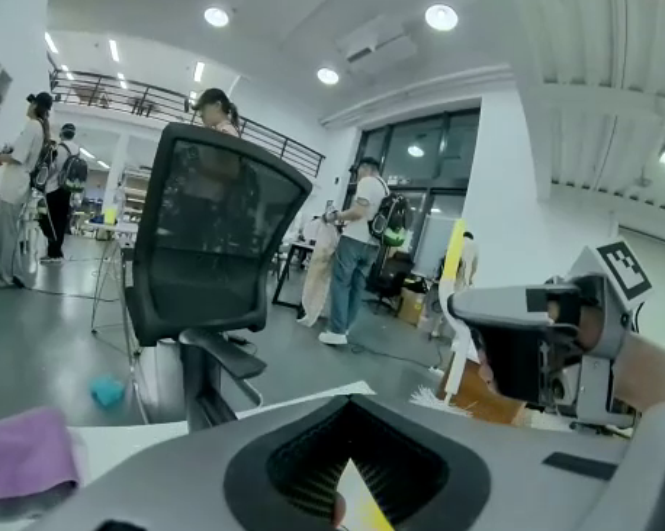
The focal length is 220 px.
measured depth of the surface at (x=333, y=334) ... 171 cm.
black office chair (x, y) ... (x=212, y=237)
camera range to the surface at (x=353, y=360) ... 151 cm.
